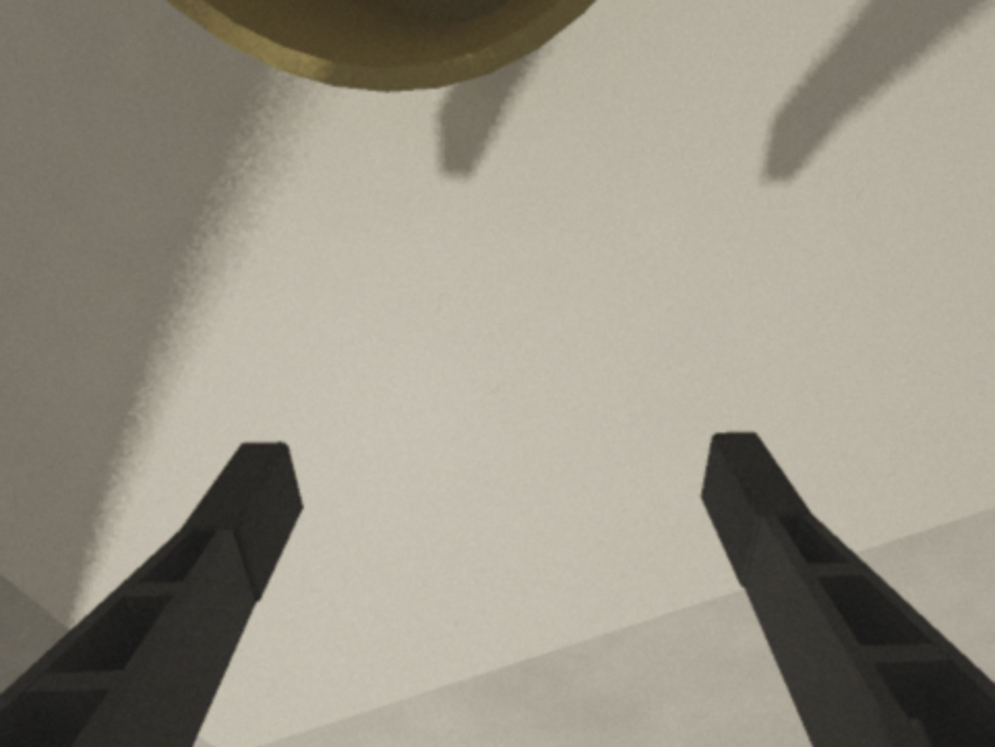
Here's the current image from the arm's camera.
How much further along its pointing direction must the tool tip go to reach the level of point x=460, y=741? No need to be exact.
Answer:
Still 3 inches.
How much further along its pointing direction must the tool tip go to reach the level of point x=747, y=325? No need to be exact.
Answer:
Still 3 inches.
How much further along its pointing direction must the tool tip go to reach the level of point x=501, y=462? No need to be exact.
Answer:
Still 3 inches.
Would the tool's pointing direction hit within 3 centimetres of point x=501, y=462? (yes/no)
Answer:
no
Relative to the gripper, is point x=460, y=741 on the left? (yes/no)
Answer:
yes
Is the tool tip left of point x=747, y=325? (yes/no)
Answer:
yes
